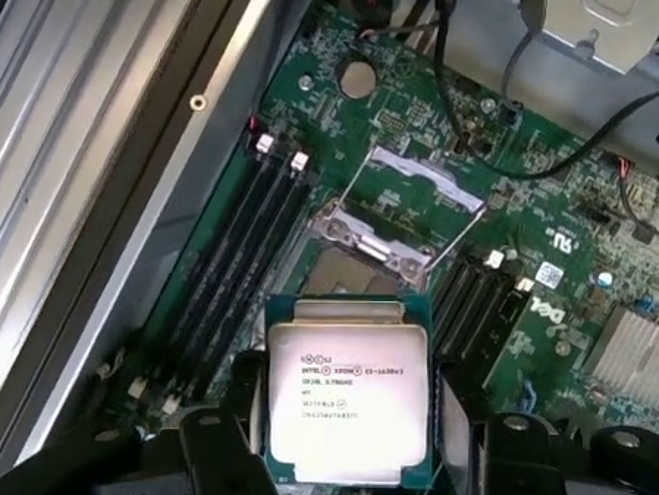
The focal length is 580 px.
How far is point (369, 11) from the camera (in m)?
0.287
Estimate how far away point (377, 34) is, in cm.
28.8
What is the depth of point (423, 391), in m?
0.142
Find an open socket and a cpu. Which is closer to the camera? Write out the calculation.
Open socket: pixel (345, 275), depth ≈ 31.6 cm
Cpu: pixel (348, 401), depth ≈ 14.3 cm
Comparison: 14.3 < 31.6
Closer: cpu
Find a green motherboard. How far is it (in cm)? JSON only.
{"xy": [551, 231], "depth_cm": 31.8}
